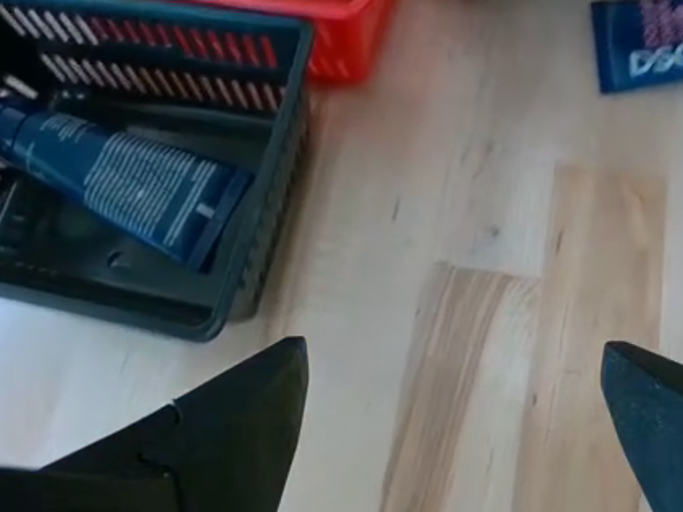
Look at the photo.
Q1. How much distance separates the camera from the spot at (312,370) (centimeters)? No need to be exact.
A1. About 20 centimeters from the camera.

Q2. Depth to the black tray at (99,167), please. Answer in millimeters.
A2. It's about 218 millimeters away.

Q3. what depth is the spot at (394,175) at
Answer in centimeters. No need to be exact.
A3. Approximately 21 centimeters.

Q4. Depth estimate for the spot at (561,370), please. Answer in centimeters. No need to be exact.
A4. About 18 centimeters.

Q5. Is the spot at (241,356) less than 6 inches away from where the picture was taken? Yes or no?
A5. No

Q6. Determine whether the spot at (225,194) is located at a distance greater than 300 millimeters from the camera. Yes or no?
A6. No

